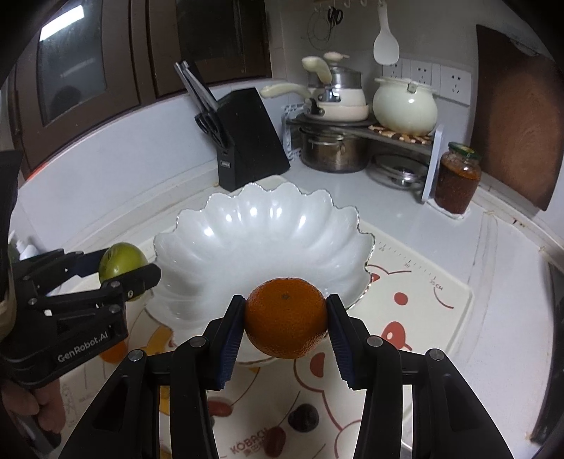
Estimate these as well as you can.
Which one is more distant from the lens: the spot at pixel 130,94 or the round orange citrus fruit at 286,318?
spot at pixel 130,94
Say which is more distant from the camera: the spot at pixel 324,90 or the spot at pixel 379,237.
spot at pixel 324,90
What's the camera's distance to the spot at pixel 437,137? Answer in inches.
11.5
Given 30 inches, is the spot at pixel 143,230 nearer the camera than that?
yes
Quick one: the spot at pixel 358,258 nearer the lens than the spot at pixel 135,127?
yes
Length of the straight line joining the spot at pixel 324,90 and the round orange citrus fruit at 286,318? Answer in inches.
20.2
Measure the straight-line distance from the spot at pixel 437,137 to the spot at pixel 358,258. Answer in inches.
11.5
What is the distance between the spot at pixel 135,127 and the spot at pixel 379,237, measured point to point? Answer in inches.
21.1
